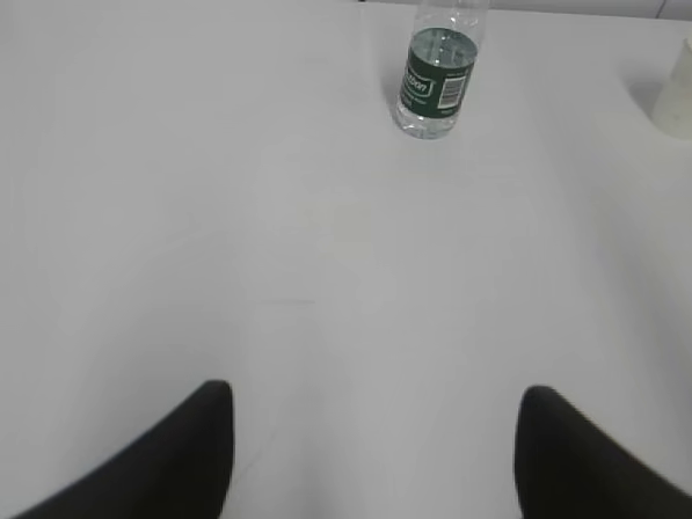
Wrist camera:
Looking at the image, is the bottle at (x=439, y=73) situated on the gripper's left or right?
right

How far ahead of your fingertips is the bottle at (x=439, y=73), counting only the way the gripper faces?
around 15.6 in

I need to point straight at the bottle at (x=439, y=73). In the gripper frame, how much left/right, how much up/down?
right: 2.1 in, up: 1.8 in

